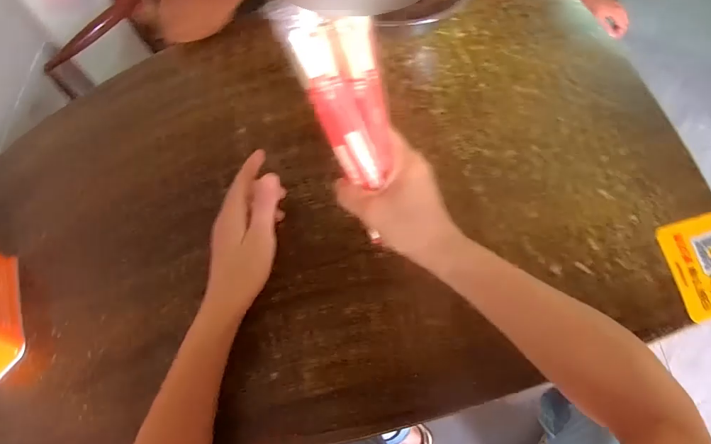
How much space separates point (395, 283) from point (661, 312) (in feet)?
0.797

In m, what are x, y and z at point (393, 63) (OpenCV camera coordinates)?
(0.038, -0.187, 0.488)

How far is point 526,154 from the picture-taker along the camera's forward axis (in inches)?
15.99

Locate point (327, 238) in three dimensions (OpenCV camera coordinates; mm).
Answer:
(-25, 15, 400)

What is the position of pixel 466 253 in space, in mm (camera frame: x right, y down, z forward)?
(83, 23, 321)

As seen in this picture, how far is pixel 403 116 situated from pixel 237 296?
0.247 m

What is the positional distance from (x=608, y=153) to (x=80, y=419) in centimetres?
63.2

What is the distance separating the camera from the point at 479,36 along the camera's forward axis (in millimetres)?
486

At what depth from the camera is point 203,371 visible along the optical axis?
1.057 ft

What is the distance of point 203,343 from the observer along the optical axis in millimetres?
333

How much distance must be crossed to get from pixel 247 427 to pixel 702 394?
115.9cm

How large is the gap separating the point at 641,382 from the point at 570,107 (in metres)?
0.307

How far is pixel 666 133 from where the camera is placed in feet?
1.274

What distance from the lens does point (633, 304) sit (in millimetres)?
319

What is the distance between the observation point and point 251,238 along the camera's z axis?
0.359 metres

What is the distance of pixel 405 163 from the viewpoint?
1.106 feet

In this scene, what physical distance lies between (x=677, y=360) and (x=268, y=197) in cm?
117.1

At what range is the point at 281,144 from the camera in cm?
47.3
